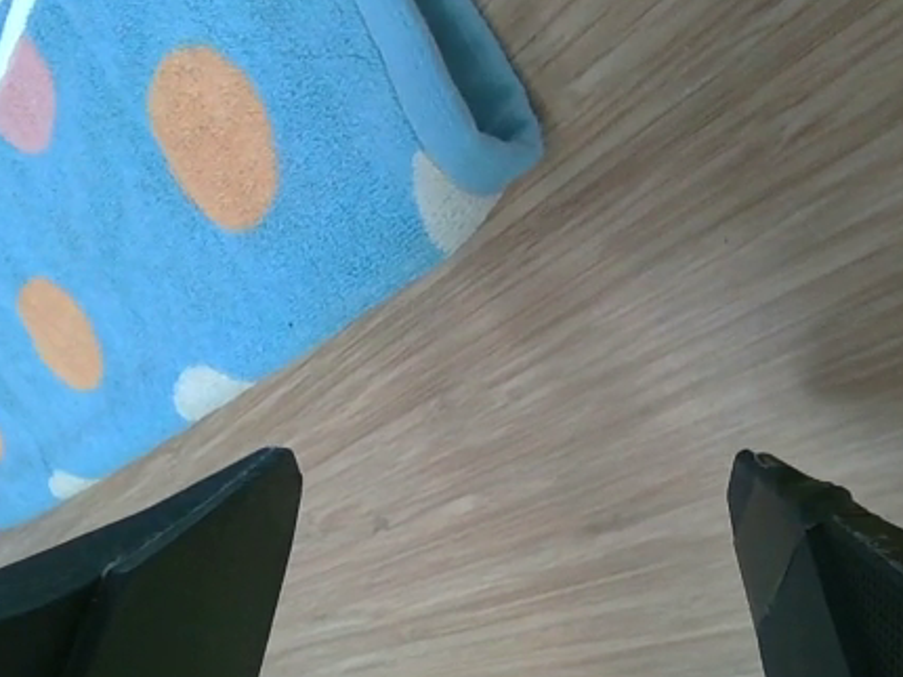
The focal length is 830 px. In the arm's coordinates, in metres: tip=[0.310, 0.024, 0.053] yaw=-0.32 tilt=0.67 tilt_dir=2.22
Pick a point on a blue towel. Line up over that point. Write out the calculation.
Blue towel: pixel (236, 108)
Spot straight below the gripper: (618, 375)
Error right in the picture ≈ -0.100 m
Error up in the picture ≈ 0.047 m
Picture right, in the arm's axes = (cos(yaw), sin(yaw)) = (cos(-0.32), sin(-0.32)) = (0.949, -0.315)
Picture up, in the arm's axes = (-sin(yaw), cos(yaw)) = (0.315, 0.949)
Move = error right × picture right + error up × picture up = -0.100 × (0.949, -0.315) + 0.047 × (0.315, 0.949) = (-0.080, 0.076) m
Target = tip + move = (0.310, 0.024) + (-0.080, 0.076) = (0.230, 0.100) m
Distance to move = √((-0.080)² + 0.076²) = 0.110 m
Already lined up (within 0.02 m)? 0.110 ≥ 0.02, so no
